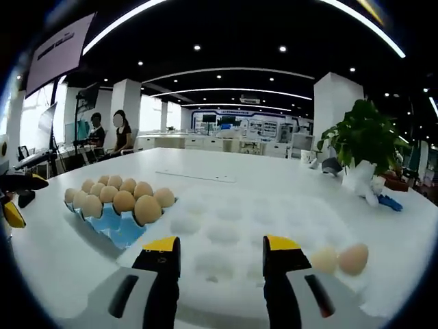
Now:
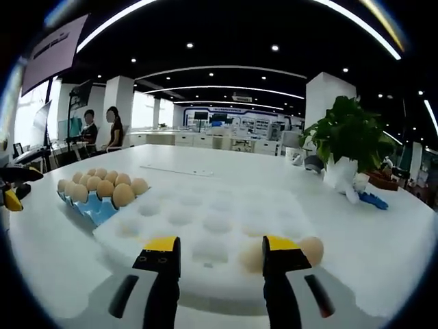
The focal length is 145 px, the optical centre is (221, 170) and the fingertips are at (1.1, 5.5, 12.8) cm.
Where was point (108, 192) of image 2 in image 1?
[128, 206]
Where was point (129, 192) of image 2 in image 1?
[154, 206]
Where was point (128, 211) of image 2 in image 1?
[157, 229]
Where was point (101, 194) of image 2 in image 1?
[119, 207]
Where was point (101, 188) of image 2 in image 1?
[119, 201]
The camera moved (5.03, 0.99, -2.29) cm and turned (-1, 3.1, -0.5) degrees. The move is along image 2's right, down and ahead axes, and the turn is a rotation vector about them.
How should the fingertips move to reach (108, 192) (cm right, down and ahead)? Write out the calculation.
Match in image 1: (128, 206)
Lens distortion: too large to triangulate
Depth by eye ≈ 20.1 cm
Right of the camera ≈ -20.5 cm
Down from the camera ≈ 4.1 cm
Offset = (right, down, depth) - fingertips = (-20.5, 4.1, 20.1) - (1.1, 5.5, 12.8) = (-21.6, -1.4, 7.3) cm
Between the fingers? no
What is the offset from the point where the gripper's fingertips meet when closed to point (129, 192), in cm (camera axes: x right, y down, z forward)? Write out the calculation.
Match in image 1: (154, 206)
Lens distortion: too large to triangulate
Depth by eye ≈ 21.0 cm
Right of the camera ≈ -15.7 cm
Down from the camera ≈ 3.9 cm
Offset = (right, down, depth) - fingertips = (-15.7, 3.9, 21.0) - (1.1, 5.5, 12.8) = (-16.8, -1.6, 8.2) cm
Between the fingers? no
